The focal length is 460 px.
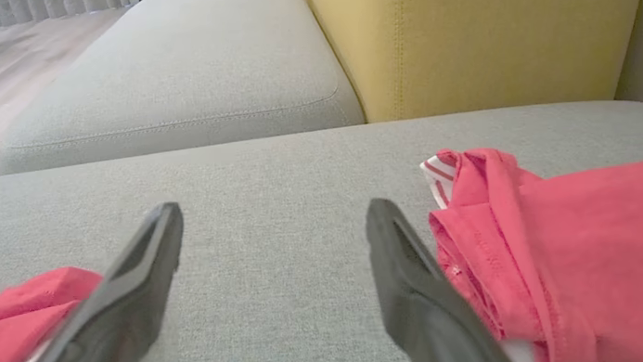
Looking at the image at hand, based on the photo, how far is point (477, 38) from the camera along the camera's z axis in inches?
22.04

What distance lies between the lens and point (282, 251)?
304 mm

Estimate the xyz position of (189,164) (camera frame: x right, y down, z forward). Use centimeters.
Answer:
(-12.8, -1.6, 43.1)

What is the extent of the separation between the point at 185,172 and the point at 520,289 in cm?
30.0

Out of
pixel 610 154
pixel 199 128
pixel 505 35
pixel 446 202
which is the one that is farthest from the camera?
pixel 199 128

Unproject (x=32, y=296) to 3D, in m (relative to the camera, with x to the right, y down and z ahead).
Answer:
(-0.173, 0.069, 0.253)

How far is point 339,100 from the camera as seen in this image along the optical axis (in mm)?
681

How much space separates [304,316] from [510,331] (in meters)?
0.10

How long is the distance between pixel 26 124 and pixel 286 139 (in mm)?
456

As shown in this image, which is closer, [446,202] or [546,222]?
[546,222]

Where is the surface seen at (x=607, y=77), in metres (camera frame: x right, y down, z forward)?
(0.359, -0.131, 0.614)

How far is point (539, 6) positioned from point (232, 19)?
640 mm

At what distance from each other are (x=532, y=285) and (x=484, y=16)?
1.364 ft

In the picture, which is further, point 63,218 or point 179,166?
point 179,166

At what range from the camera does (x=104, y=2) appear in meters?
3.47

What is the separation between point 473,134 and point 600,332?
266 mm

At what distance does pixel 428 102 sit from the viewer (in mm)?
603

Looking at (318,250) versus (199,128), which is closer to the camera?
(318,250)

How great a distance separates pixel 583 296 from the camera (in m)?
0.22

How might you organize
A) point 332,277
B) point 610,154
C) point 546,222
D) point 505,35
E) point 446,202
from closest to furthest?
point 546,222 < point 332,277 < point 446,202 < point 610,154 < point 505,35

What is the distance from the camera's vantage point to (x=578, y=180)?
0.29m

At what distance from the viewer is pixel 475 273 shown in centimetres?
23.1

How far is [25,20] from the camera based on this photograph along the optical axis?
11.329 feet
